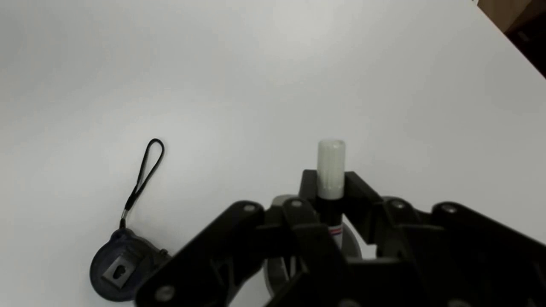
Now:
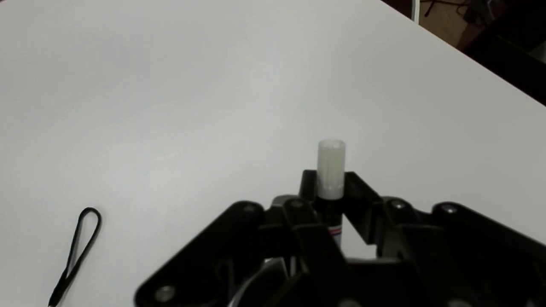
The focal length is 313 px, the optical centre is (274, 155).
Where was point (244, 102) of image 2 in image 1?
[293, 65]
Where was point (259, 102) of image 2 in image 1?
[306, 67]
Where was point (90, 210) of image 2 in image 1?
[156, 141]
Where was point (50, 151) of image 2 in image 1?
[126, 84]
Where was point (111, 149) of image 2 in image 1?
[176, 91]
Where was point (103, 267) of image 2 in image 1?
[164, 188]
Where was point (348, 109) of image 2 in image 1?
[386, 86]
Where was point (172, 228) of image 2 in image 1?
[219, 167]
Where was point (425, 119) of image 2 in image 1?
[456, 107]
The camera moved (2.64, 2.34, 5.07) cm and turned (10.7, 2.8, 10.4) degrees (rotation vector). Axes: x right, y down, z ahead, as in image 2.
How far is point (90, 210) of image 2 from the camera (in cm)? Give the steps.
Same point in image 1: (156, 141)
Lens distortion: small
Without the rotation = (156, 141) rotated by (-10.7, -2.8, -10.4) degrees = (141, 224)
Disparity in x = 141 - 90 = 51 px
Pixels from centre = 141 - 274 = -133 px
Depth = (focal length * move right - pixels from centre * move ahead) / disparity = (313 * 2.64 - (-133) * 5.07) / 51 = (826.32 - (-674.31)) / 51 = 1500.63 / 51 = 29.4 cm
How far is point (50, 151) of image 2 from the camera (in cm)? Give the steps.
Same point in image 1: (126, 84)
Lens distortion: small
Without the rotation = (126, 84) rotated by (-10.7, -2.8, -10.4) degrees = (104, 172)
Disparity in x = 104 - 50 = 54 px
Pixels from centre = 104 - 274 = -170 px
Depth = (focal length * move right - pixels from centre * move ahead) / disparity = (313 * 2.64 - (-170) * 5.07) / 54 = (826.32 - (-861.9)) / 54 = 1688.22 / 54 = 31.3 cm
